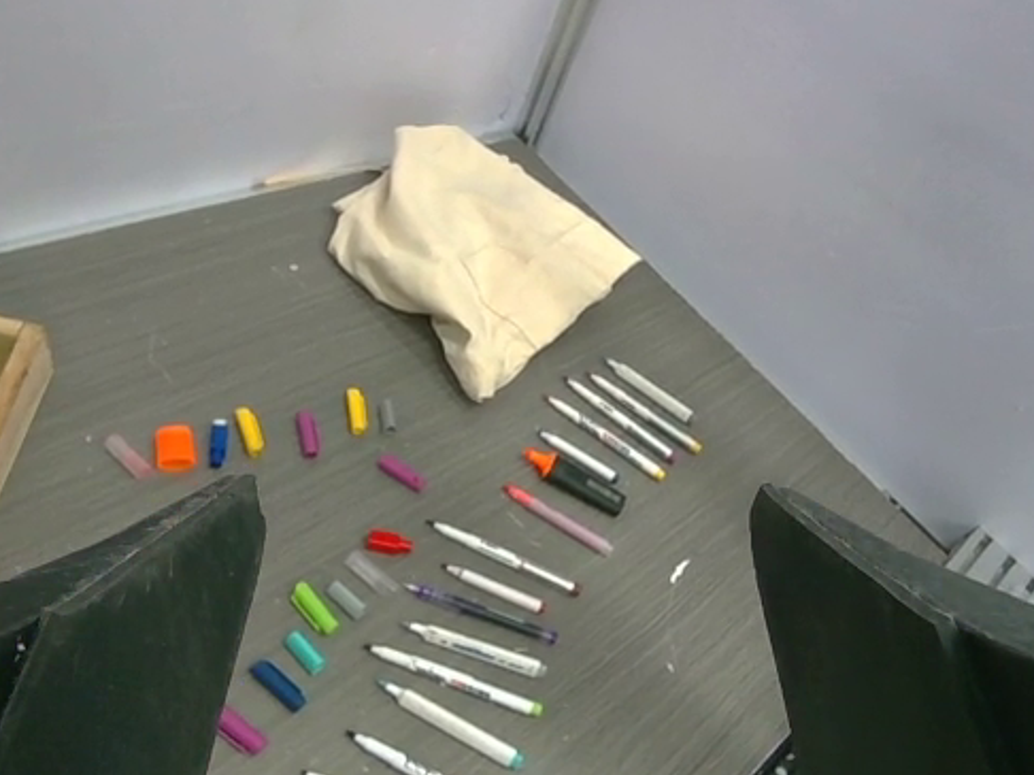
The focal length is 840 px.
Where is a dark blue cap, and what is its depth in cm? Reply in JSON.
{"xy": [264, 671], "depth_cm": 55.2}
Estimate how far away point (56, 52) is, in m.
0.644
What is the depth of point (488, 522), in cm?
69.2
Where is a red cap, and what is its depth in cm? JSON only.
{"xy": [386, 543], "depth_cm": 63.9}
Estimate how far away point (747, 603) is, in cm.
72.3
